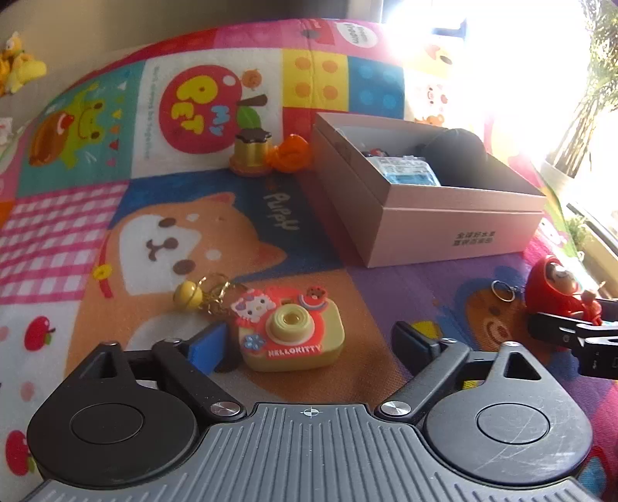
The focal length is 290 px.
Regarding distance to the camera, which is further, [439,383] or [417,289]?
[417,289]

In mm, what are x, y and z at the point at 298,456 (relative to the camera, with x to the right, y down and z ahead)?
(-2, 39, 46)

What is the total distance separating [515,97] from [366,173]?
1.996 ft

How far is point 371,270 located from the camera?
21.0cm

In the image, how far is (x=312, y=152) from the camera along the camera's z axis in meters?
0.329

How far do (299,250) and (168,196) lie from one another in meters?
0.158

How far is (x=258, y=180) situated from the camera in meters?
0.308

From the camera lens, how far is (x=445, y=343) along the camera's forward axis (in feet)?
0.329

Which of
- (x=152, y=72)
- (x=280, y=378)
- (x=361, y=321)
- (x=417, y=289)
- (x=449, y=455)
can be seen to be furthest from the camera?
(x=152, y=72)

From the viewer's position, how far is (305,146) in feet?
1.057

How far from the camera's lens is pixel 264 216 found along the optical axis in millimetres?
254

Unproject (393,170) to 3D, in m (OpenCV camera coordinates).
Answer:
(0.073, -0.074, 0.239)

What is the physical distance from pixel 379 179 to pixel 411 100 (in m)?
0.328

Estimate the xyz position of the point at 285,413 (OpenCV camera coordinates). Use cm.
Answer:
(-0.6, 3.7, 6.0)

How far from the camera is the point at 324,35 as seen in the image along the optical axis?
358 mm

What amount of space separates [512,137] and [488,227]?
478mm

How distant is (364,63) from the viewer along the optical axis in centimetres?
37.2

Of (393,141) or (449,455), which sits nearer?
(449,455)

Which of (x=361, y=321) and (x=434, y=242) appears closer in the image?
(x=361, y=321)

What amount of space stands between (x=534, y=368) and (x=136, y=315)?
20.6 centimetres

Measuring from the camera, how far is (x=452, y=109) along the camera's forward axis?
1.413ft

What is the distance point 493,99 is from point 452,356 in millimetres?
620

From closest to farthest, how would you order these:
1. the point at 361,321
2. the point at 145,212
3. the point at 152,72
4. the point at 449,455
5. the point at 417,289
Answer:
the point at 449,455 → the point at 361,321 → the point at 417,289 → the point at 145,212 → the point at 152,72
